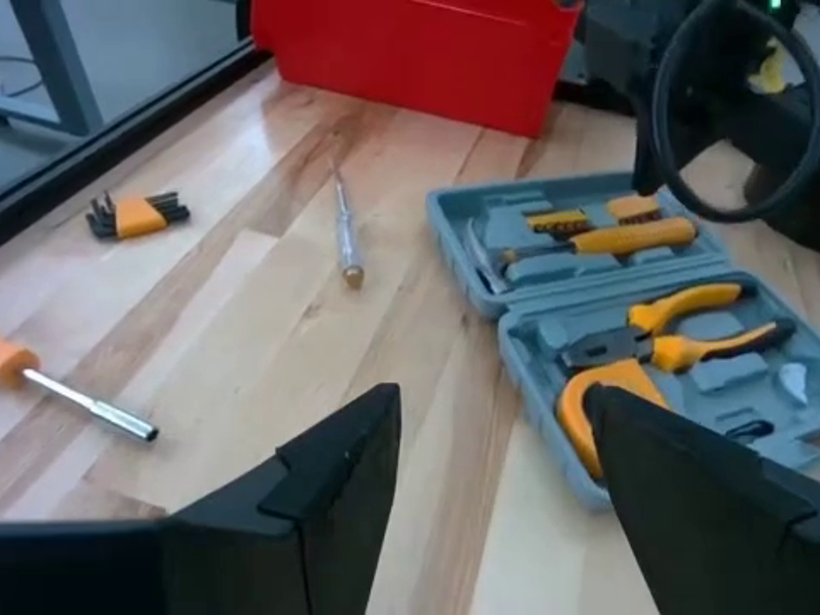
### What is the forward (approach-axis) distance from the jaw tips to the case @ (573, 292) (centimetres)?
23.8 centimeters

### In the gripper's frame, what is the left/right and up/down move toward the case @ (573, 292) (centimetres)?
right: 6.2 centimeters; down: 5.3 centimeters

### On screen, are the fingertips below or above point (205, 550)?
above

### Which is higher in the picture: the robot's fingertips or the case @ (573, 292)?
the case @ (573, 292)

